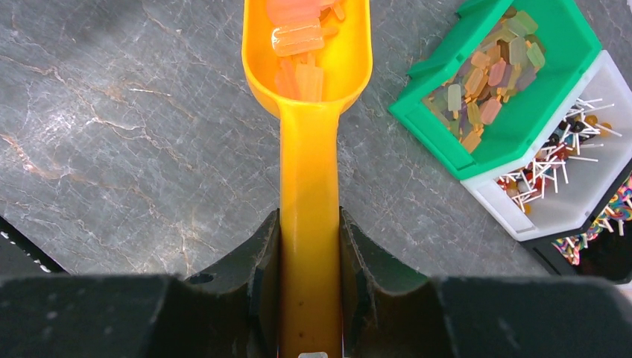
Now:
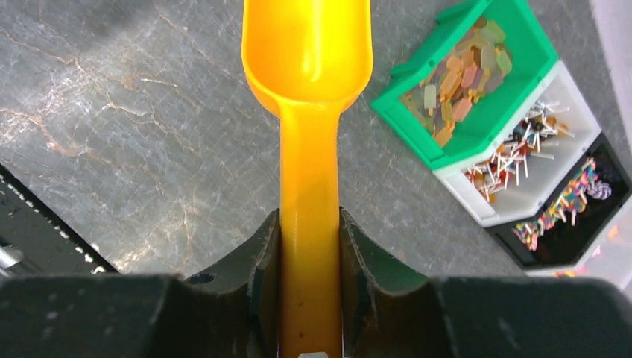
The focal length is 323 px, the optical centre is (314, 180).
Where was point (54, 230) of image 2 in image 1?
[33, 263]
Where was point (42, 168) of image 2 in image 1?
[18, 194]
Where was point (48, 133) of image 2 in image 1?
[24, 154]
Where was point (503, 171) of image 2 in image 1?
[539, 177]
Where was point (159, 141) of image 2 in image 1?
[151, 158]
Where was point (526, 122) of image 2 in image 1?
[565, 122]
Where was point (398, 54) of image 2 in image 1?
[416, 51]
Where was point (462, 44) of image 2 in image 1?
[489, 37]
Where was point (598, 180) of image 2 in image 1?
out of view
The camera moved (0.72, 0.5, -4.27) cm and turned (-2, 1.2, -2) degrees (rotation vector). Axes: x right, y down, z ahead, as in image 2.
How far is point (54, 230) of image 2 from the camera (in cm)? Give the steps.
Match in image 1: (33, 263)
Lens distortion: small
Corrected for the turn = (33, 263) rotated by (2, -1.2, 2) degrees = (21, 242)
Parallax in x = 21 - 54 = -33 px
Pixels from centre = 21 - 314 = -293 px
Depth = (focal length * move right - pixels from centre * move ahead) / parallax = (323 * 0.72 - (-293) * (-4.27)) / (-33) = (232.56 - 1251.11) / (-33) = -1018.55 / (-33) = 30.9 cm
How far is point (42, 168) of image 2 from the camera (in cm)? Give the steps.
Match in image 1: (18, 194)
Lens distortion: small
Corrected for the turn = (18, 194) rotated by (2, -1.2, 2) degrees = (5, 172)
Parallax in x = 5 - 42 = -37 px
Pixels from centre = 5 - 314 = -309 px
Depth = (focal length * move right - pixels from centre * move ahead) / parallax = (323 * 0.72 - (-309) * (-4.27)) / (-37) = (232.56 - 1319.43) / (-37) = -1086.87 / (-37) = 29.4 cm
